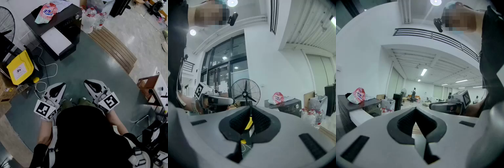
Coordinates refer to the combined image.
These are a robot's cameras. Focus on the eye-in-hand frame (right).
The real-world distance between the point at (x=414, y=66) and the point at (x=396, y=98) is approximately 7.5 ft.
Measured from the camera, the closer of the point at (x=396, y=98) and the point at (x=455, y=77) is the point at (x=396, y=98).
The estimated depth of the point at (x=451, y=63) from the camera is 7.1 ft.
